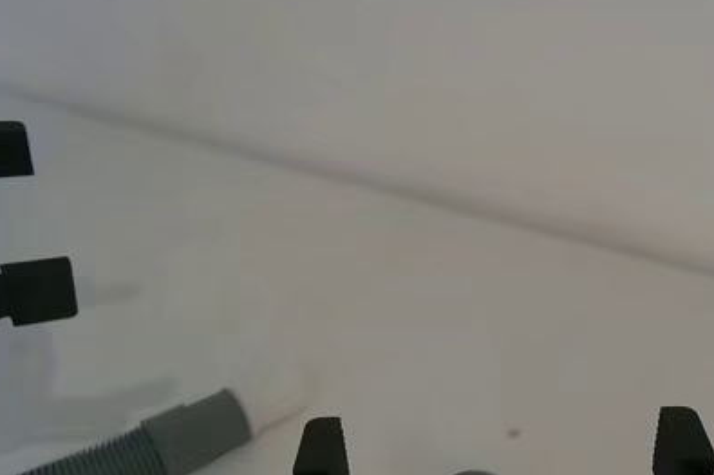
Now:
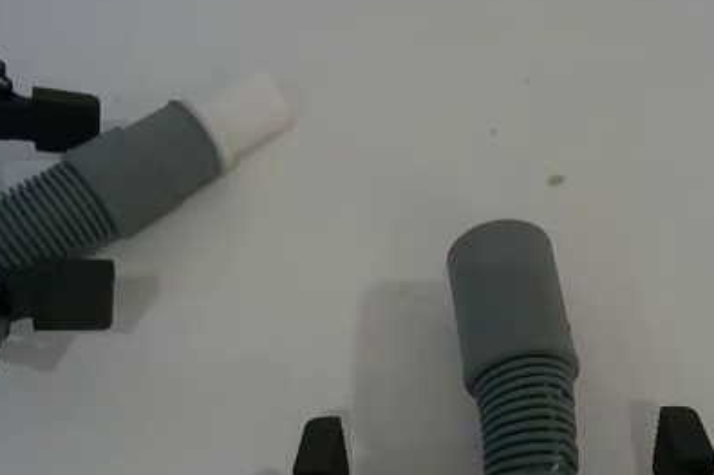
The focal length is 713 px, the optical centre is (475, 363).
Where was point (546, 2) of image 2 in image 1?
[493, 335]
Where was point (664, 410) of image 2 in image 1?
on the gripper
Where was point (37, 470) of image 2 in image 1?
out of view
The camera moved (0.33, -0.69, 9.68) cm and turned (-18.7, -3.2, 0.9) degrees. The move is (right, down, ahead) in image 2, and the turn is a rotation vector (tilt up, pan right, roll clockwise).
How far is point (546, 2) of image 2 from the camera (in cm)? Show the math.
Match in image 1: (493, 335)
Lens distortion: small
With the camera's turn undone = (493, 335) rotated by (18.7, 3.2, -0.9) degrees = (534, 89)
Shift in y = 89 - 2 = 87 px
Pixels from centre = 89 - 363 = -274 px
Depth = (focal length * move down - pixels from centre * move ahead) / shift = (713 * (-0.69) - (-274) * 9.68) / 87 = (-491.97 - (-2652.32)) / 87 = 2160.35 / 87 = 24.8 cm
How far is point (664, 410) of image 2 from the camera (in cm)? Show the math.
Match in image 1: it moves with the camera, so can't triangulate
Depth ≈ 16.6 cm
